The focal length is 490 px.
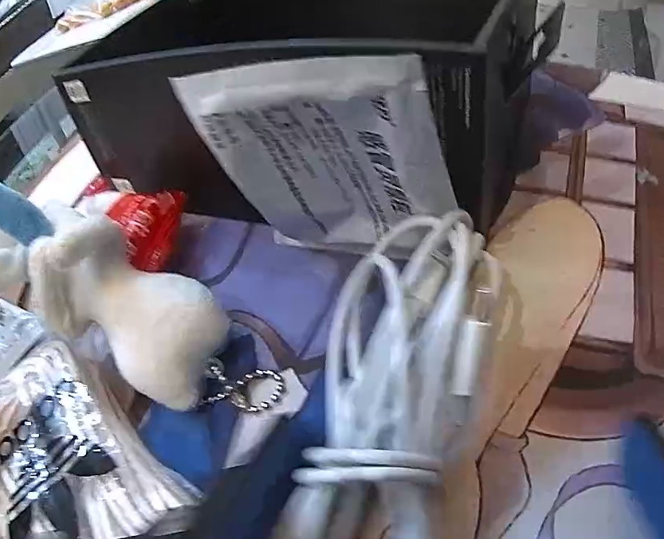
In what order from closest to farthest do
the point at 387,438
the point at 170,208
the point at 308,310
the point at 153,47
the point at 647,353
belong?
the point at 387,438 → the point at 647,353 → the point at 308,310 → the point at 170,208 → the point at 153,47

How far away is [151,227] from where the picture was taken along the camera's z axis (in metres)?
0.173

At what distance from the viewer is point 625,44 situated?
252 mm

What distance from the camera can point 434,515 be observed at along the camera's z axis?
10.3 cm

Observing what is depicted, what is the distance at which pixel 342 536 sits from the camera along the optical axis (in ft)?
0.333

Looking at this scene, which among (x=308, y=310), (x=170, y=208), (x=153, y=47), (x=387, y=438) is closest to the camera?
(x=387, y=438)

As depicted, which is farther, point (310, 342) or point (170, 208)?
point (170, 208)

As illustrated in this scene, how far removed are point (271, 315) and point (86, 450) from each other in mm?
73

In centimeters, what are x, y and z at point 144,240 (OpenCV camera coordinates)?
(-6.9, -1.1, 16.9)

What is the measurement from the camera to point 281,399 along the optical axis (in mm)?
138

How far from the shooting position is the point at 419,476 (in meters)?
0.095

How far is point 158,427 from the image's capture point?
14.1cm

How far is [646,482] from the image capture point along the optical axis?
8.0 centimetres

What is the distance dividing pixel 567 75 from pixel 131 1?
1.106m

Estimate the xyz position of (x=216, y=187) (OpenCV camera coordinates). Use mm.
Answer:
(-45, -31, 183)

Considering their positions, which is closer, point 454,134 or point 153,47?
point 454,134

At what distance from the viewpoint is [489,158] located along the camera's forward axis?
13.0cm

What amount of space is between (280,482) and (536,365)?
0.078 meters

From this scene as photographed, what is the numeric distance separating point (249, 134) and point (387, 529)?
0.342ft

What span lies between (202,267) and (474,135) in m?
0.110

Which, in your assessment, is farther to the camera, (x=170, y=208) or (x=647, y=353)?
(x=170, y=208)

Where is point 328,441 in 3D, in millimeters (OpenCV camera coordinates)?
(-2, 38, 104)

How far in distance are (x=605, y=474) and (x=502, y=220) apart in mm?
95
